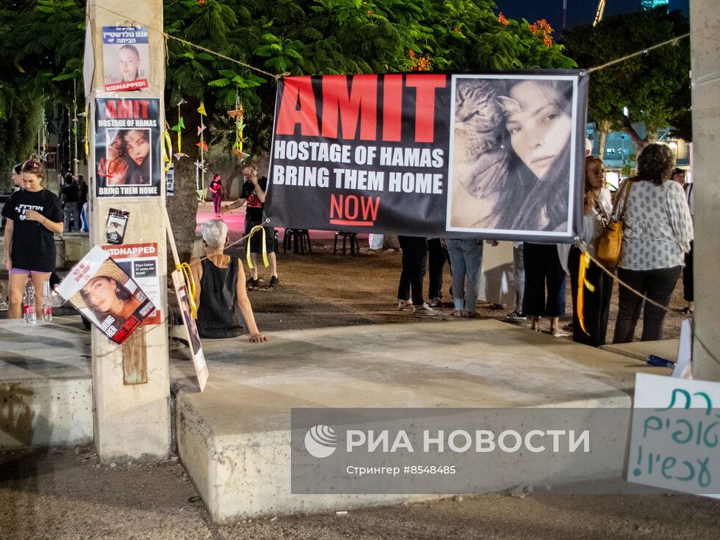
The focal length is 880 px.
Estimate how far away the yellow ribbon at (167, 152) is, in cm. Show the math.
Opposite edges: (167, 129), (167, 170)
True span ≈ 27.3 cm
Apparent span = 170 - 129 = 41 px
Distance from the camera = focal length × true span / apparent span = 880 × 27.3 / 41 = 586.0 cm
